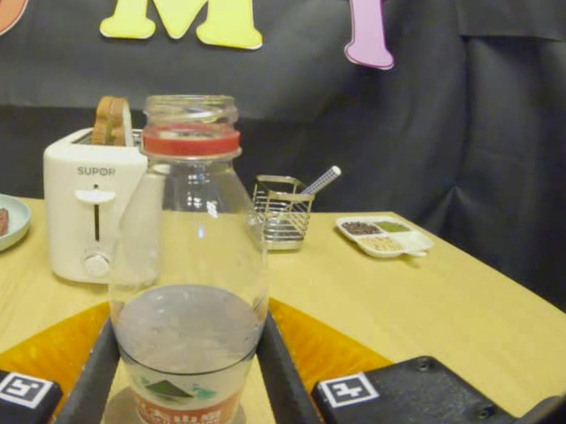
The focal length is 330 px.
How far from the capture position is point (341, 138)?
0.761 metres

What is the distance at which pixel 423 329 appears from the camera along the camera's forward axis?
1.070ft

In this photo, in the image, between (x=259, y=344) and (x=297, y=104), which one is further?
(x=297, y=104)

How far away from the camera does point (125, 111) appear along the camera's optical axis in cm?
33.6

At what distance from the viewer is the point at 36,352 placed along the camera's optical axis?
0.256ft

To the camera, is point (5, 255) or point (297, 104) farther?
point (297, 104)

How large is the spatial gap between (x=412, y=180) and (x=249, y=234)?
0.893 meters

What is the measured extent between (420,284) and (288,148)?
438 mm

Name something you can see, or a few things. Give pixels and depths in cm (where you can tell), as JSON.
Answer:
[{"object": "wire basket", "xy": [282, 209]}, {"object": "white toaster", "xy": [83, 205], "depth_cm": 25.9}, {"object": "bottle", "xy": [189, 276], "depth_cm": 9.5}, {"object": "small tray", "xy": [385, 237], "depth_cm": 52.9}]

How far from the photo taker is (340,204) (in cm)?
82.1

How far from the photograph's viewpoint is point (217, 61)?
594 millimetres

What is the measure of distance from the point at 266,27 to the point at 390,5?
0.414 metres

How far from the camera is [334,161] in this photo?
2.533 feet

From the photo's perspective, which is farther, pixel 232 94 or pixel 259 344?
pixel 232 94

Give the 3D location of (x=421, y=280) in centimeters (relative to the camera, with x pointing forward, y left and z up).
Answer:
(43.0, -20.0, -11.1)

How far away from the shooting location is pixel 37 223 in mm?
375

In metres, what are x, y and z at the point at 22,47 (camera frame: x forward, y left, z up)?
(0.422, 0.491, 0.371)

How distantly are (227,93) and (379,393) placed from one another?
2.142ft
